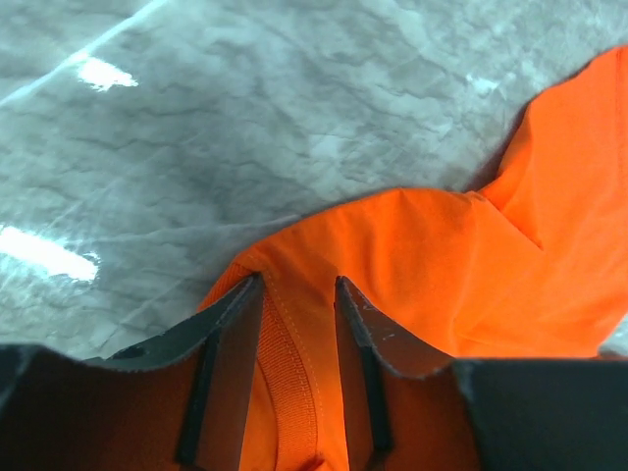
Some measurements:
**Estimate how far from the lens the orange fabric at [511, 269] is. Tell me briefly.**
The orange fabric at [511, 269] is at a depth of 18.9 centimeters.

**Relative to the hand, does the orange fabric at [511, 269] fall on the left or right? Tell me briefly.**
Compared with the jaws, the orange fabric at [511, 269] is off to the right.

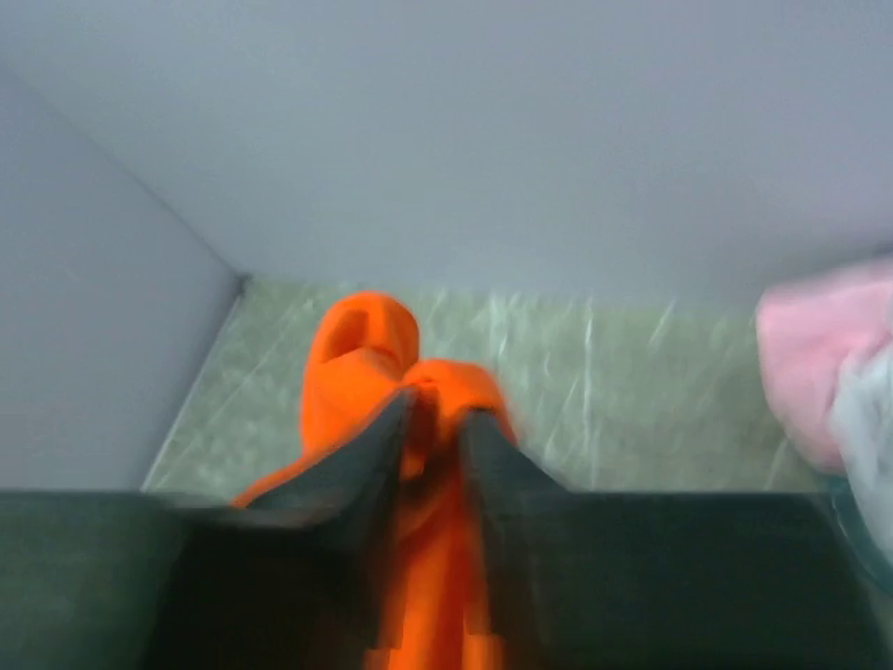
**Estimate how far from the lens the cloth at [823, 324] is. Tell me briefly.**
The cloth at [823, 324] is at a depth of 43.0 centimeters.

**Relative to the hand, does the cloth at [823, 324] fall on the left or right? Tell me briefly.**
Compared with the jaws, the cloth at [823, 324] is off to the right.

